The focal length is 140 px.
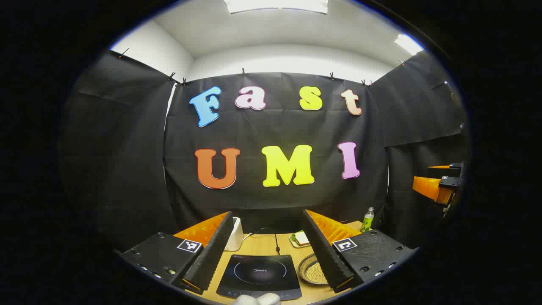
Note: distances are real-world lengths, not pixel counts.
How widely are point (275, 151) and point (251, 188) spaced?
0.995 ft

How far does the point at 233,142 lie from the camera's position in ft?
2.75

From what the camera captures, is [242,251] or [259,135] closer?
[242,251]

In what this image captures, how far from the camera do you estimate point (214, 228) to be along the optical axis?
101 mm

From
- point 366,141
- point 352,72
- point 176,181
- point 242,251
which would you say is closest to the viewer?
point 242,251

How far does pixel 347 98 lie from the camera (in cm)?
89.7

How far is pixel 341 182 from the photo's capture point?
2.732 ft

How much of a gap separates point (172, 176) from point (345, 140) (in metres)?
1.27

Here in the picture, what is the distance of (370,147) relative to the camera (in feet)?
2.78

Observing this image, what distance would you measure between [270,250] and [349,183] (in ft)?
2.38

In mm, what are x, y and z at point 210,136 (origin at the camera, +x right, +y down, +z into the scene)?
(-390, -138, 831)

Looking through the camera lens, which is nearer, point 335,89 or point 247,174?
point 247,174

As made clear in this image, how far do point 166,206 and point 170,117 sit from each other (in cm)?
76.1

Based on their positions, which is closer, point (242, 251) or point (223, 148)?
point (242, 251)

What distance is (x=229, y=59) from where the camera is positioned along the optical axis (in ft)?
3.45

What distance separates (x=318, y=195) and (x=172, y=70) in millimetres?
1734

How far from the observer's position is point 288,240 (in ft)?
2.04

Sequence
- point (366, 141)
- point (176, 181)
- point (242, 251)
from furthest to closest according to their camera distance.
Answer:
point (366, 141) > point (176, 181) > point (242, 251)

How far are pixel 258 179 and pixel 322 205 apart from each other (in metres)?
0.48

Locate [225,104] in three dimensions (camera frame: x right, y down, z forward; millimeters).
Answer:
(-315, -407, 863)

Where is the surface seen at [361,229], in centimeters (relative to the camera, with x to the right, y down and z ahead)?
(53.7, 49.3, 53.4)

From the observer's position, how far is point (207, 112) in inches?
33.24

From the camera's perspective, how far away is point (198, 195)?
2.525ft
